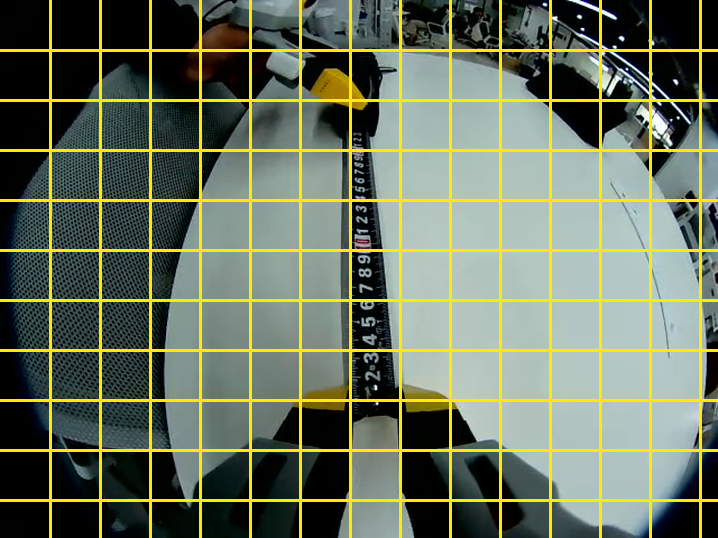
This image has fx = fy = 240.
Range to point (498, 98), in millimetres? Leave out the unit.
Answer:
281
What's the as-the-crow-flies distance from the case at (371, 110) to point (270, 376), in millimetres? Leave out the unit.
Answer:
231
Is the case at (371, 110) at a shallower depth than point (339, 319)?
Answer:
Nope.
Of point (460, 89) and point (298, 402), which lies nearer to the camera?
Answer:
point (298, 402)
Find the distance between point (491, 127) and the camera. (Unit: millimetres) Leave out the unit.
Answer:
231
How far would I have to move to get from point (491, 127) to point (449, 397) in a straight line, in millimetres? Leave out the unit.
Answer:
304
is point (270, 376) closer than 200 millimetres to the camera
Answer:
Yep.
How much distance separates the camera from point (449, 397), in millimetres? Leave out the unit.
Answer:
121
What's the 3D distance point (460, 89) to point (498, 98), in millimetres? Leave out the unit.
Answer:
75
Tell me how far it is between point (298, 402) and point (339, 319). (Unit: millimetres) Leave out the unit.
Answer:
63
